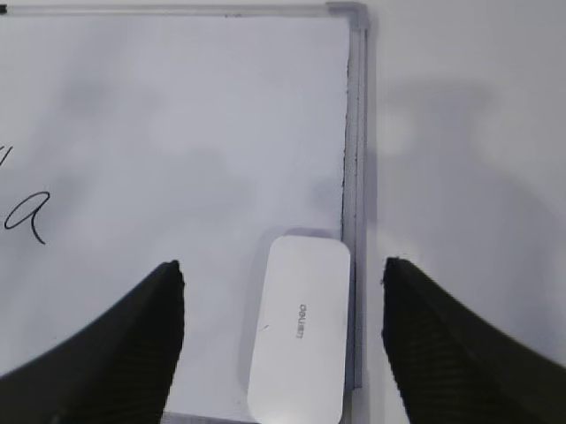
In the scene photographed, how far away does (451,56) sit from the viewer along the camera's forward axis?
461 mm

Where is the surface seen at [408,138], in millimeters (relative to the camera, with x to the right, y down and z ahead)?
(117, -55, 413)

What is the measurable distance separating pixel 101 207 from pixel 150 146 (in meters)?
0.075

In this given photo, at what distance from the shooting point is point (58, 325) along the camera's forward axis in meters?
0.344

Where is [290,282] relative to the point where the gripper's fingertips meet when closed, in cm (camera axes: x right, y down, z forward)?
(0.5, 3.6, 18.8)

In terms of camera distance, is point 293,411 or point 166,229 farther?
point 166,229

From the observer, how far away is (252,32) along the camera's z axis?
50.2 cm

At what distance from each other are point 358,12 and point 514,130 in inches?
8.55

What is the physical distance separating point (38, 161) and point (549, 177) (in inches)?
18.67

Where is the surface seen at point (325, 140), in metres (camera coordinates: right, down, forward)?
(0.038, -0.052, 0.409)

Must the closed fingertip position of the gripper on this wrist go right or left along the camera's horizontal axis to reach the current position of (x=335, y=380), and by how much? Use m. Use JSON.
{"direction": "right", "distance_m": 0.033}

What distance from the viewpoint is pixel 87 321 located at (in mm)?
344

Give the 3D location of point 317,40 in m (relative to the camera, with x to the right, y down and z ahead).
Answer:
(0.036, -0.174, 0.485)

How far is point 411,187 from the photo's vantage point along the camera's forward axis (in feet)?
1.267

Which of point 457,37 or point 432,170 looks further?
point 457,37

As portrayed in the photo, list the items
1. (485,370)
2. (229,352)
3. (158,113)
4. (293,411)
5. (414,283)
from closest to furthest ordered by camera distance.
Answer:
(485,370) < (414,283) < (293,411) < (229,352) < (158,113)

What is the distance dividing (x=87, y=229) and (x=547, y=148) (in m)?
0.418

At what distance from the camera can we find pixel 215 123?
436 mm

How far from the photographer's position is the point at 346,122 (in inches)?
16.52

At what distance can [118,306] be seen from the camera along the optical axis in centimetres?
9.2

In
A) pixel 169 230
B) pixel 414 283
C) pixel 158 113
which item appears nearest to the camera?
pixel 414 283

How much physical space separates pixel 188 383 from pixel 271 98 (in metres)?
0.275

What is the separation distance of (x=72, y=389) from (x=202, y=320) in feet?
0.926

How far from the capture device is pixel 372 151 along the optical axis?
409 mm

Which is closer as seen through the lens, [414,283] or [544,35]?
[414,283]

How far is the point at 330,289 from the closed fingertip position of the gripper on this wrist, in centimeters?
18.9

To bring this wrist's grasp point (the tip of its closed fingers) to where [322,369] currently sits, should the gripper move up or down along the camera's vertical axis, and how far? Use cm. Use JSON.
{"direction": "down", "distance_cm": 8.6}
